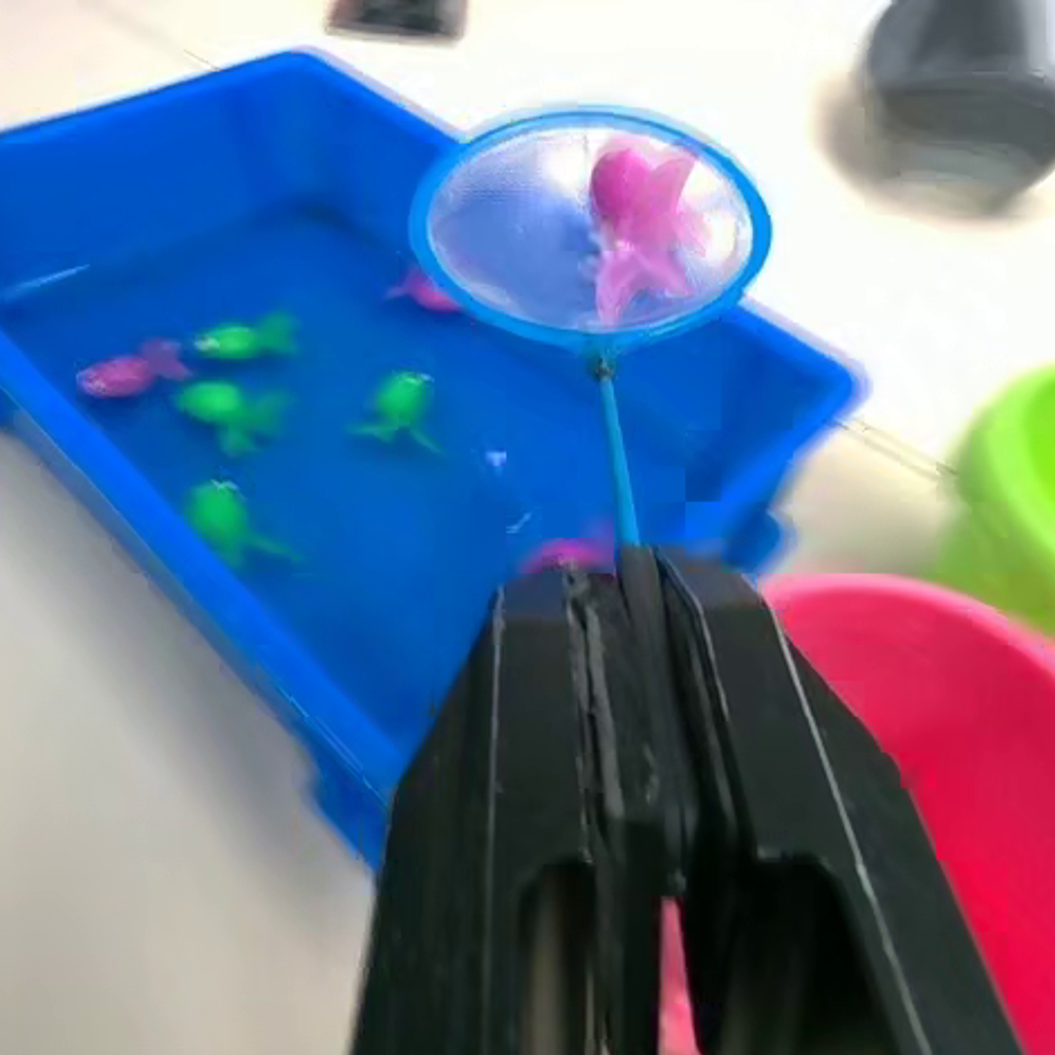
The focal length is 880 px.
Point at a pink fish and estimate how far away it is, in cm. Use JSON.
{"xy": [126, 375], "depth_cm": 32.0}
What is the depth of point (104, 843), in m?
0.23
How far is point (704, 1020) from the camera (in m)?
0.07
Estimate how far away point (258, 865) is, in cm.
23.4
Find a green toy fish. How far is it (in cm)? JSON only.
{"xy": [216, 514], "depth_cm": 28.4}
